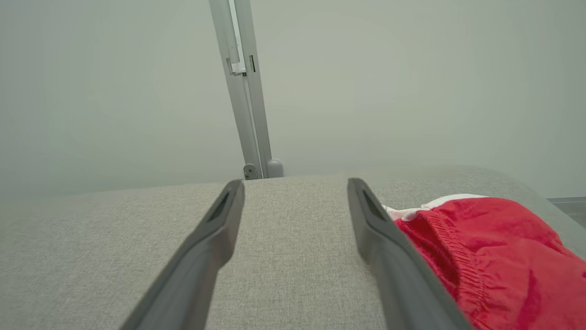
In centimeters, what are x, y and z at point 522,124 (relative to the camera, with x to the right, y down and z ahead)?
(56.9, -10.0, 64.4)

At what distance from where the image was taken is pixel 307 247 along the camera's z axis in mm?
269

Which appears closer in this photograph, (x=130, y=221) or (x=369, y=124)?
(x=130, y=221)

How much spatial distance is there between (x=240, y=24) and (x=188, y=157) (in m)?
0.352

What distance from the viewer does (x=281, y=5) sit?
51.6 cm

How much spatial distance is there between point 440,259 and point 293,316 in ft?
0.411

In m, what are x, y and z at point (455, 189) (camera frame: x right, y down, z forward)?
(0.219, 0.033, 0.353)

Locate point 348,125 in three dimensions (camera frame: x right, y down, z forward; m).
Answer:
(0.136, -0.096, 0.647)

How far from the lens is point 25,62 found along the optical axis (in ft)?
1.822

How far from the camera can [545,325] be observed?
16.1 cm

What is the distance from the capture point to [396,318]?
66 mm

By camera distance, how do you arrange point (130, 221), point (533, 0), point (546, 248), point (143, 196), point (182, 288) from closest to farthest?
point (182, 288) → point (546, 248) → point (130, 221) → point (143, 196) → point (533, 0)

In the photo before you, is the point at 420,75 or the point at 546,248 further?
the point at 420,75

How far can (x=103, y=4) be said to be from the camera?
505mm

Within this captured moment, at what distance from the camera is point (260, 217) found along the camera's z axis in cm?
31.6

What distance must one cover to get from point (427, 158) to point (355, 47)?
348 mm

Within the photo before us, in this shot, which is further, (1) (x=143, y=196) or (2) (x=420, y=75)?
(2) (x=420, y=75)

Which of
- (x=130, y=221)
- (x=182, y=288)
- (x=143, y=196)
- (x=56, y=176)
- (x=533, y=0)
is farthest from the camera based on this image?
(x=56, y=176)

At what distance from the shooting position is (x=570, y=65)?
571 millimetres

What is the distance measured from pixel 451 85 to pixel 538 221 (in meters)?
0.439

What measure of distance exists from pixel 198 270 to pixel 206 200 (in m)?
0.315

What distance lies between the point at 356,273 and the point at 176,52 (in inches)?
22.06

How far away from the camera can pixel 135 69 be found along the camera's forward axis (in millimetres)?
570
